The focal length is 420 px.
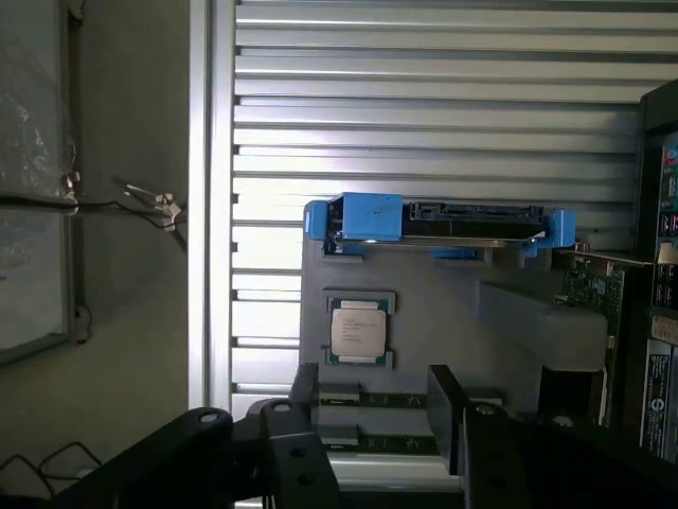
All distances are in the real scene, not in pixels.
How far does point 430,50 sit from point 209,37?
0.182 m

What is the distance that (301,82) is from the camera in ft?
1.114

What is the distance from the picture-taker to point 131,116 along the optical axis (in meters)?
1.144

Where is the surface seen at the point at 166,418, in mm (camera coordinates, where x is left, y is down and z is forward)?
(495, 459, 1197)

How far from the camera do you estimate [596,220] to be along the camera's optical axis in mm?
341

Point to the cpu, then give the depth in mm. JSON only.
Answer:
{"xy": [356, 329], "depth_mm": 328}

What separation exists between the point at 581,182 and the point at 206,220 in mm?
310

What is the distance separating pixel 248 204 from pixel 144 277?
96.1cm

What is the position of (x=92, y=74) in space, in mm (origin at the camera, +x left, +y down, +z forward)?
(681, -512, 1144)

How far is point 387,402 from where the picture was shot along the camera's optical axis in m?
0.325

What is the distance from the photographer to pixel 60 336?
1.088m

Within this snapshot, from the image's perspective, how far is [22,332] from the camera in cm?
102.6

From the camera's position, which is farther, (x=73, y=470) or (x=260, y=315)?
(x=73, y=470)

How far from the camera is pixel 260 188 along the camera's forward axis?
34.5cm

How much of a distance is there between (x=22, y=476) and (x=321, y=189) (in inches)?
57.45

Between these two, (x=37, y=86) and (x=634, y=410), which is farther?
(x=37, y=86)

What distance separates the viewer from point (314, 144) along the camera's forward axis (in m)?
0.343

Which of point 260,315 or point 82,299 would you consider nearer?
point 260,315
